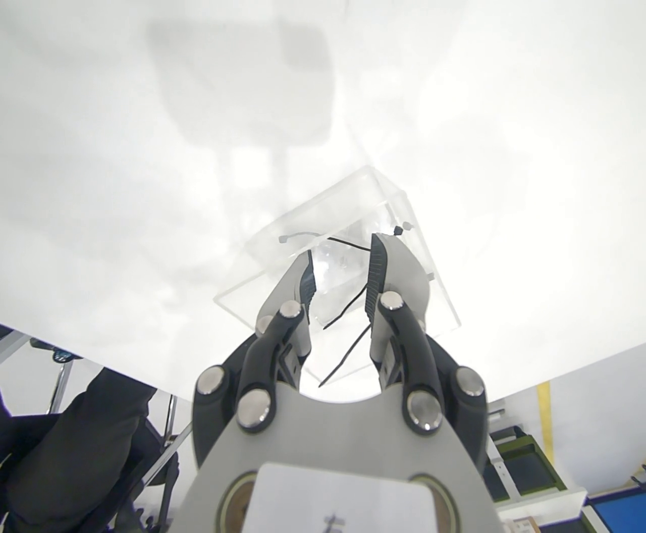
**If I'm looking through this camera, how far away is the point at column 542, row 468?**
1.804 metres

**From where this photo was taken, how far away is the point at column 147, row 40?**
0.084 metres

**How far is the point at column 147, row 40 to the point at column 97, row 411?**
0.785 metres

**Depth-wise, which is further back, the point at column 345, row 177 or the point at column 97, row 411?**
the point at column 97, row 411

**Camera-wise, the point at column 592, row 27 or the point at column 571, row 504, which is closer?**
the point at column 592, row 27

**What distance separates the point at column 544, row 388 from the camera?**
1.757 metres

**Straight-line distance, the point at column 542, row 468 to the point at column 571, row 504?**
1.009 metres

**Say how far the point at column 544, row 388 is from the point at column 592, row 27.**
2.512 metres

